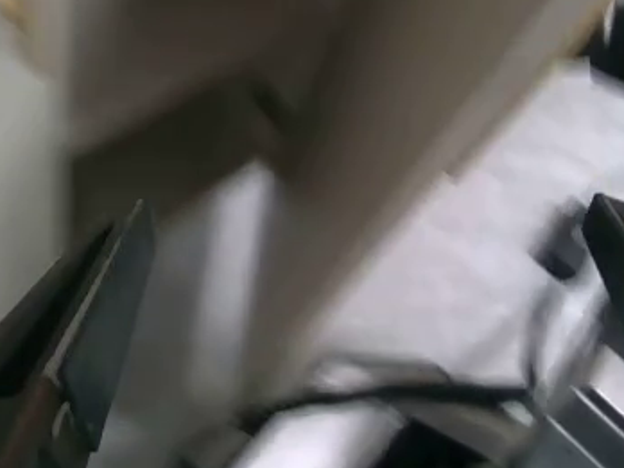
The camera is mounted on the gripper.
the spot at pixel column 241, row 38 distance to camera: 61.5 centimetres.
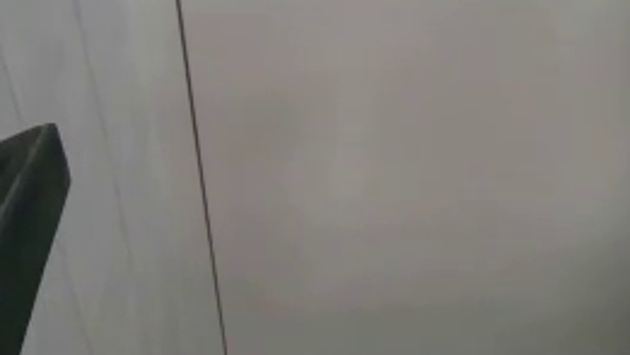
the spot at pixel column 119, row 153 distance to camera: 46.6 centimetres.
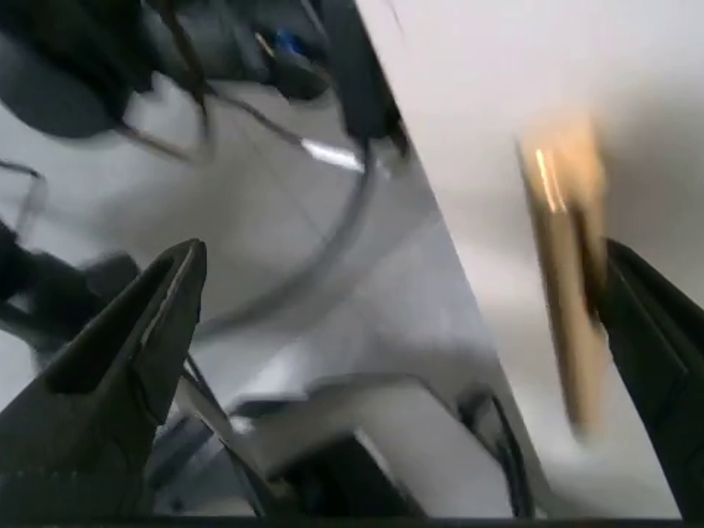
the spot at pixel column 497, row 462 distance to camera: 65.7 centimetres.
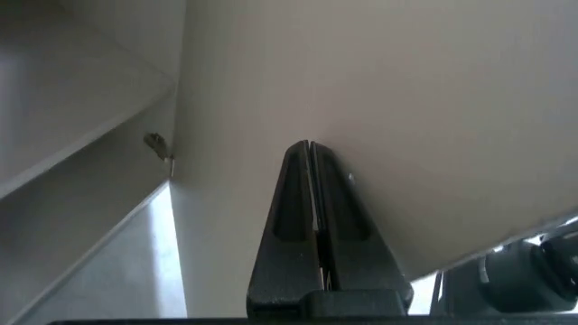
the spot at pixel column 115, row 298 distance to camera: 60.5 centimetres.
